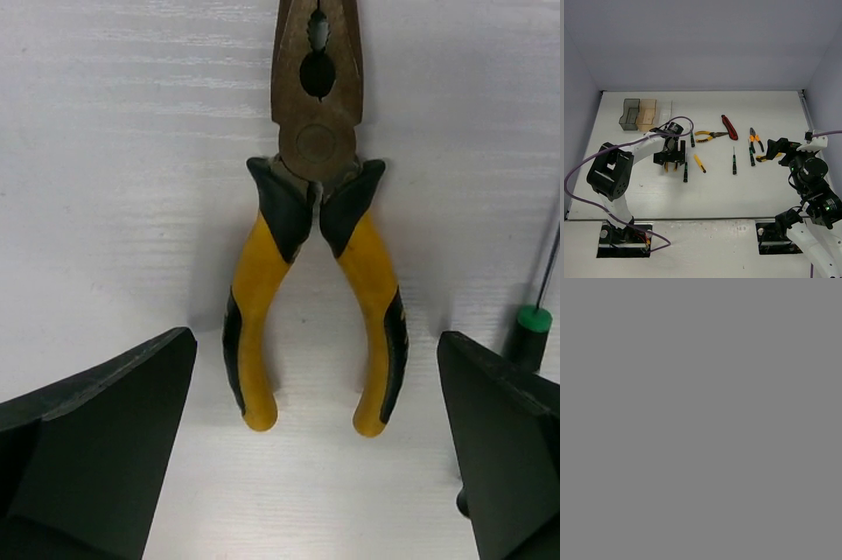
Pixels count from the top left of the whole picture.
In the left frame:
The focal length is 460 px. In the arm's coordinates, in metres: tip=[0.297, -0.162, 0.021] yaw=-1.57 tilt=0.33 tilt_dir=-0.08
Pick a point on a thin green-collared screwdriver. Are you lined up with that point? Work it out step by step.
Thin green-collared screwdriver: pixel (531, 334)
Going straight down, the gripper lands at: (314, 336)
Error right in the image ≈ 0.067 m
Error up in the image ≈ 0.008 m
Image right, in the arm's axes = (cos(yaw), sin(yaw)) = (cos(-1.57), sin(-1.57)) = (0.001, -1.000)
Image up, in the arm's axes = (-sin(yaw), cos(yaw)) = (1.000, 0.001)
Move = error right × image right + error up × image up = 0.067 × (0.001, -1.000) + 0.008 × (1.000, 0.001) = (0.008, -0.067) m
Goal = tip + move = (0.297, -0.162) + (0.008, -0.067) = (0.305, -0.229) m
Length of the move = √(0.008² + (-0.067)²) = 0.067 m
Lined up (within 0.02 m)? 0.067 ≥ 0.02, so no
